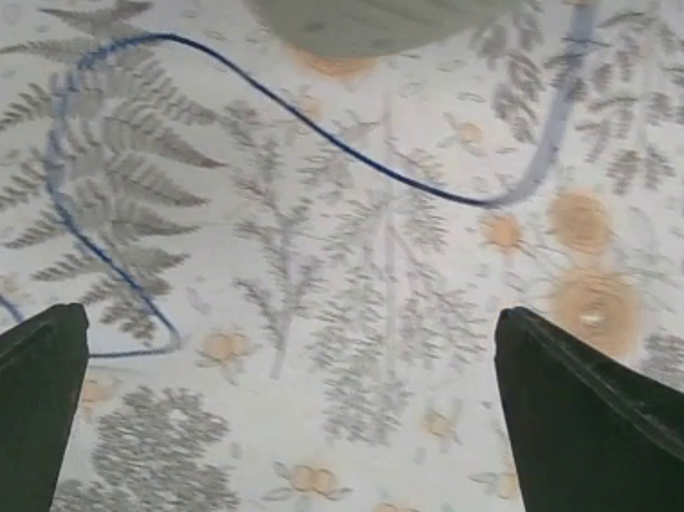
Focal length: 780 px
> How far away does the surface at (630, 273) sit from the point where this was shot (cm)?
The depth is 35.6 cm.
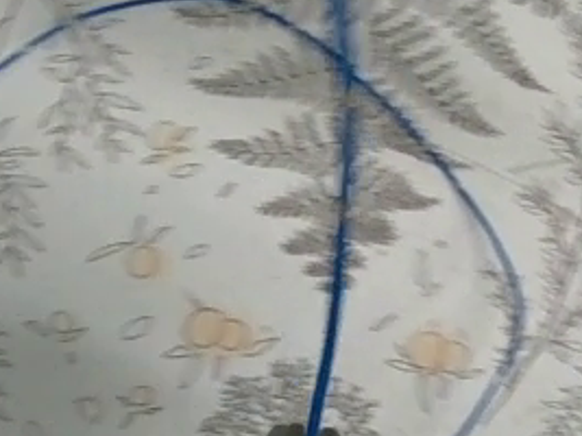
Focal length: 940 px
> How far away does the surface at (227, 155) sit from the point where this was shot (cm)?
The depth is 25.6 cm.
